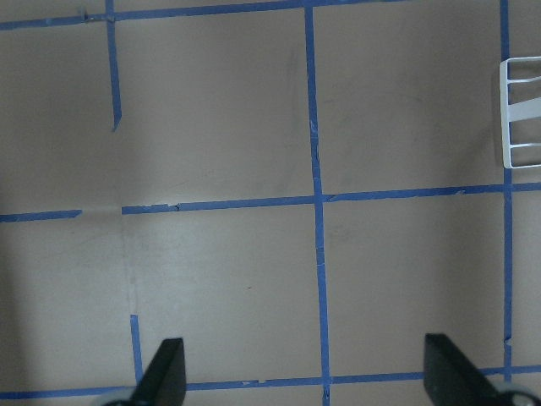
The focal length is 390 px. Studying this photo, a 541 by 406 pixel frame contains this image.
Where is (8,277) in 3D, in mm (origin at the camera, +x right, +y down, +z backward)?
(-344, 96, -513)

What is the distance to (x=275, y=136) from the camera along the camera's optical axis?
19.20 inches

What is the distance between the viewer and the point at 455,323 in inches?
20.12

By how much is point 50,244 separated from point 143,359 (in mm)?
193

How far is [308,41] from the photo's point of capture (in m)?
0.47

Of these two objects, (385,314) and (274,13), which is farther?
(385,314)

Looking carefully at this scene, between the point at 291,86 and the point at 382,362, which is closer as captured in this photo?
the point at 291,86

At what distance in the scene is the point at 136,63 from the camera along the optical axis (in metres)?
0.48

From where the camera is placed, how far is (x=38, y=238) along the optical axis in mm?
506

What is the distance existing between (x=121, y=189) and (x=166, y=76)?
15.2 cm

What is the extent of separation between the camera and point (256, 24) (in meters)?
0.47

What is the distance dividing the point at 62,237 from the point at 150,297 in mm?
138

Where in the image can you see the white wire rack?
(519,114)

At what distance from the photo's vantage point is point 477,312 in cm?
50.9

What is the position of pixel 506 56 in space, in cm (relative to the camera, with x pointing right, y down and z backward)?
(28.5, -18.0, -47.4)

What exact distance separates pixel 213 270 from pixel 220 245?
34 mm

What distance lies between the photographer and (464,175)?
0.49 metres
